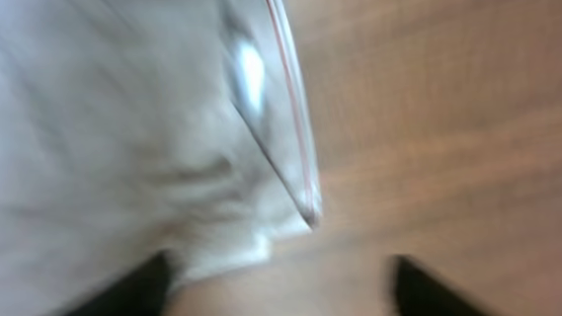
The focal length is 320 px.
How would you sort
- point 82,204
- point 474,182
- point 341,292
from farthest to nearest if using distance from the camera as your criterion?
1. point 341,292
2. point 474,182
3. point 82,204

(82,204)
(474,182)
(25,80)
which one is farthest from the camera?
(474,182)

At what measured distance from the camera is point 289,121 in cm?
23.0

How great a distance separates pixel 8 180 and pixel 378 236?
0.28 metres

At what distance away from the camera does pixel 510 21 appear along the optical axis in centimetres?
22.8

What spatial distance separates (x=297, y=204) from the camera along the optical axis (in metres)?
0.26

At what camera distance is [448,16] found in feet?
0.72

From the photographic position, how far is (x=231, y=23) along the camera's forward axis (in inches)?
7.87

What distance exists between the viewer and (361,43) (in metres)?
0.22

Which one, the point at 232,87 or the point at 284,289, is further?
the point at 284,289

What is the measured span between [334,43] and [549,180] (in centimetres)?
24.4

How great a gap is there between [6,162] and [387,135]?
26.5 cm

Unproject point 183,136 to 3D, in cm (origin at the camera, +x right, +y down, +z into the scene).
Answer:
(-6.7, -1.5, 22.1)

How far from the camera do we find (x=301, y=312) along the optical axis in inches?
11.77

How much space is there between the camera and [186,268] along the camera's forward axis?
260 mm

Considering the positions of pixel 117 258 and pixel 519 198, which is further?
pixel 519 198

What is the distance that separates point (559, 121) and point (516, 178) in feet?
0.19

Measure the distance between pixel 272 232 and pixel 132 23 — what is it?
0.18 metres

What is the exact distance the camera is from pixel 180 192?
23.6 centimetres

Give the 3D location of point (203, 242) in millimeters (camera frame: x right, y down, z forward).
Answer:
(-61, 67, 255)

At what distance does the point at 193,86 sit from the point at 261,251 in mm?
142

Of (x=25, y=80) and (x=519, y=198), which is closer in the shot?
(x=25, y=80)

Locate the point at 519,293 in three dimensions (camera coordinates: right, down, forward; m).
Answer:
(0.255, 0.146, 0.340)
